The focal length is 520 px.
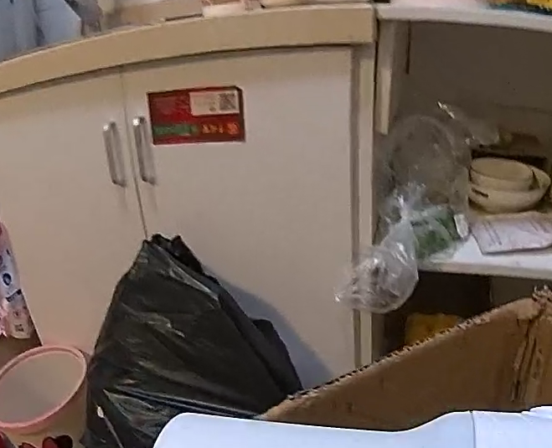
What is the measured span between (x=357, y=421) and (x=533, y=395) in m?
0.156

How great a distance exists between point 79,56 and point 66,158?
17.3 cm

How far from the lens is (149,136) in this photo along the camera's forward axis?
0.742 metres

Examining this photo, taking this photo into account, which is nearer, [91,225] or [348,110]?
[348,110]

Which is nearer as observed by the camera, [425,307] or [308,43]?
[308,43]

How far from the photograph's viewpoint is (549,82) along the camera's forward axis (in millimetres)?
901

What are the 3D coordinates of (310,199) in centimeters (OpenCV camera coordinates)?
(4.6, -3.3, 71.2)

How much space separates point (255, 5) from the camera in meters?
0.705

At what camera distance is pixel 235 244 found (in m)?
0.777

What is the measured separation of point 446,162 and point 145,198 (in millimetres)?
470

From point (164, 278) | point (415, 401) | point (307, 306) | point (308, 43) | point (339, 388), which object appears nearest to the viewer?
point (339, 388)

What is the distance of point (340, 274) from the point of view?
74.8 cm

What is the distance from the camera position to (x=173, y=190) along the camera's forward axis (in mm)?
768

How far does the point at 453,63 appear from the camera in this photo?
3.109 ft

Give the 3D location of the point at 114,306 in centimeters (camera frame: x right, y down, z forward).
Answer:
(-25.5, 11.6, 77.3)

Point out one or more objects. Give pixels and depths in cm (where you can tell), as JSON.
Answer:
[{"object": "cream cabinet", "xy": [187, 167], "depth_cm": 74.5}, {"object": "pink bin", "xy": [40, 401]}, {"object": "black rubbish bag", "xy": [178, 351], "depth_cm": 72.0}]

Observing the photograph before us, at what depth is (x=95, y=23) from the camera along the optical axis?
39.87 inches

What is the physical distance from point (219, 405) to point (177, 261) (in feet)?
0.705
